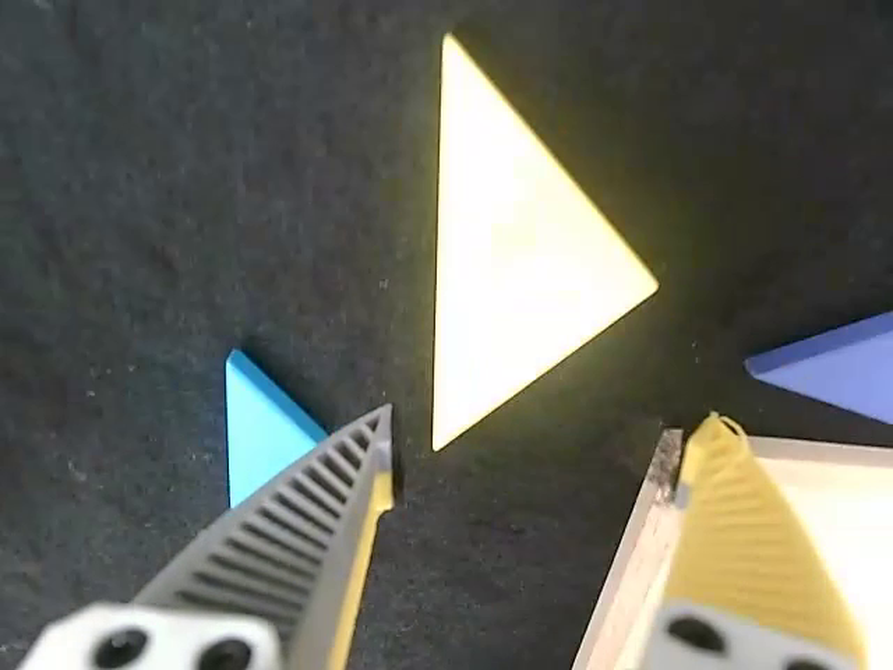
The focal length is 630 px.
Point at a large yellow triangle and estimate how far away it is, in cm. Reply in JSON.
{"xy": [516, 267], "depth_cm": 13.4}
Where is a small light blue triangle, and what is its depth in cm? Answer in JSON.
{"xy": [267, 434], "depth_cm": 15.2}
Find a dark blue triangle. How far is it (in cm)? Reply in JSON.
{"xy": [837, 369], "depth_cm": 14.2}
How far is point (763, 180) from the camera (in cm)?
12.5
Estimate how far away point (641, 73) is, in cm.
11.7
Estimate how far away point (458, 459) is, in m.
0.164
